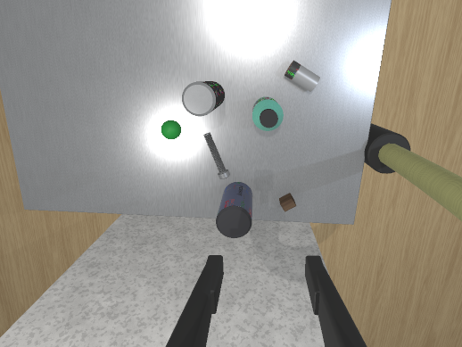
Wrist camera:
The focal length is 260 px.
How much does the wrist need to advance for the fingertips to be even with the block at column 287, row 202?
approximately 38 centimetres
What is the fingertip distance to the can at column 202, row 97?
approximately 30 centimetres
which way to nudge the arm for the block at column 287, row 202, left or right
right
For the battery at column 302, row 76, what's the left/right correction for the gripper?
right 8 centimetres
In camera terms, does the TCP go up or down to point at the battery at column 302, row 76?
up
